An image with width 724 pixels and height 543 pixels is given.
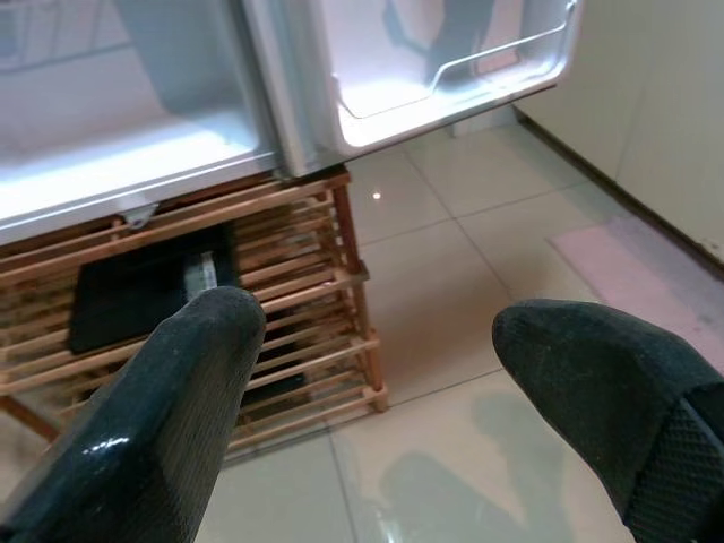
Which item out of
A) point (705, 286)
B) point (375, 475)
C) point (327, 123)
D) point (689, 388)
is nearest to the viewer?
point (689, 388)

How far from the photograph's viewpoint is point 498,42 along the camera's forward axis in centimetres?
51.4

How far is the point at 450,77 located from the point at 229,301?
19.71 inches

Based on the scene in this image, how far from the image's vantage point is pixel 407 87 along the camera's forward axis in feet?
1.687

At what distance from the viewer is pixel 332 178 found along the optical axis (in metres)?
0.564

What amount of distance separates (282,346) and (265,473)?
0.278 metres

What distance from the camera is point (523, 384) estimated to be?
0.315 feet

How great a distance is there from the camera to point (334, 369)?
1005 mm

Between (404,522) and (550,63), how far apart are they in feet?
2.526

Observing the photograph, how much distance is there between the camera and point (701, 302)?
1.061 m

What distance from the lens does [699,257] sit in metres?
1.156

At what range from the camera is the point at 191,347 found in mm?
69

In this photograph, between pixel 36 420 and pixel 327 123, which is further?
pixel 36 420

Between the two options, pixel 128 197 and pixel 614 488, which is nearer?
pixel 614 488

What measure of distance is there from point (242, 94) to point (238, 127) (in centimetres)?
12.3

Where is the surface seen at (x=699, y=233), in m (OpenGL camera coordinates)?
(0.776, 0.090, -1.081)

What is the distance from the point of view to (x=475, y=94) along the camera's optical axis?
1.720ft

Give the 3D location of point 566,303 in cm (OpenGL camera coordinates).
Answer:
(3.8, -0.6, -8.9)

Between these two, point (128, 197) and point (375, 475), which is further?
point (375, 475)

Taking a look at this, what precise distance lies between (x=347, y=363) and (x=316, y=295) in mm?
330

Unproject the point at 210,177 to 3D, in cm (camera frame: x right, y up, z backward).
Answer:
(-19.7, 11.9, -57.7)

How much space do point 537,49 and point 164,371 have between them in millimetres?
581

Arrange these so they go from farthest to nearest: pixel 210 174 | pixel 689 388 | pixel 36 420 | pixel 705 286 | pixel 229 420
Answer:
pixel 705 286 → pixel 36 420 → pixel 210 174 → pixel 229 420 → pixel 689 388
